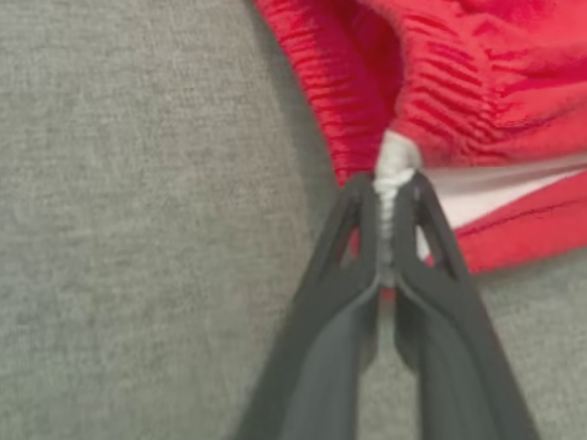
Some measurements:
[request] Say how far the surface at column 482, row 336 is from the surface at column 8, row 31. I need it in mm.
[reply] 130mm
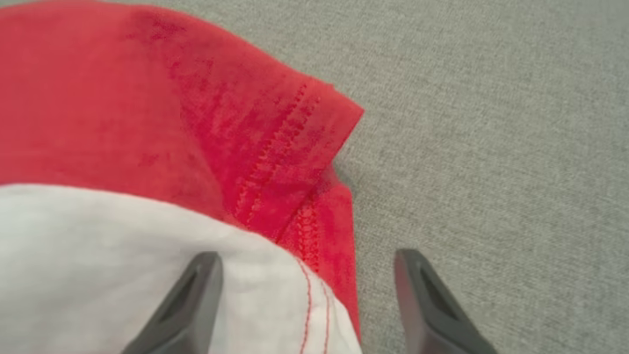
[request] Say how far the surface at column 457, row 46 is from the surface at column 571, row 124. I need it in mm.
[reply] 64mm
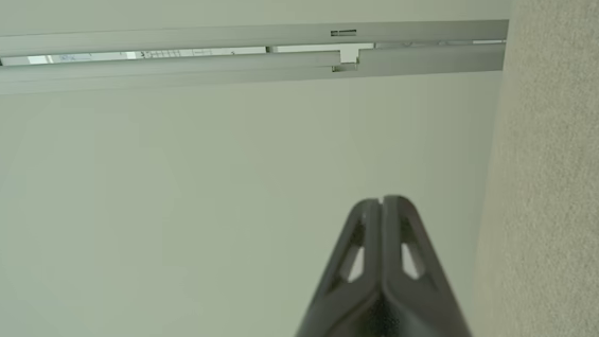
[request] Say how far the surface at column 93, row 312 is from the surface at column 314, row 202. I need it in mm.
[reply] 456mm
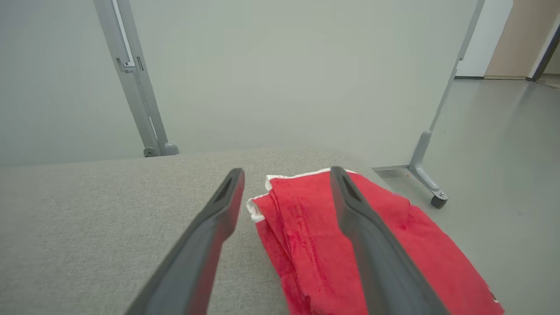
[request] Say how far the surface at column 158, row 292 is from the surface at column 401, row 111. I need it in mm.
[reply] 849mm
